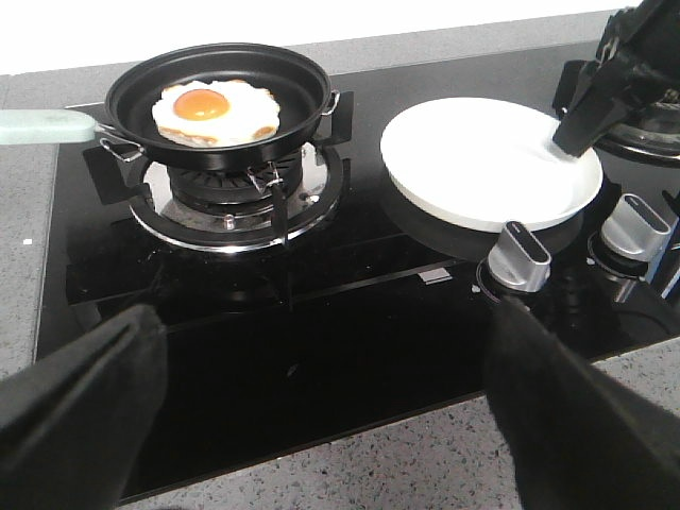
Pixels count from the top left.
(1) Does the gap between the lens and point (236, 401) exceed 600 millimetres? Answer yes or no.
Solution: No.
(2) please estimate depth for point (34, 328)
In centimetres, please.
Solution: 33.6 centimetres from the camera.
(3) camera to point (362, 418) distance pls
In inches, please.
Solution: Close to 11.5 inches.
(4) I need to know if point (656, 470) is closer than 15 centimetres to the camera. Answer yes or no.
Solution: Yes.
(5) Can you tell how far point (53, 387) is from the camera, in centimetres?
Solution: Depth: 7.2 centimetres.
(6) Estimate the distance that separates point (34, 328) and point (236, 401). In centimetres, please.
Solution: Close to 14.5 centimetres.
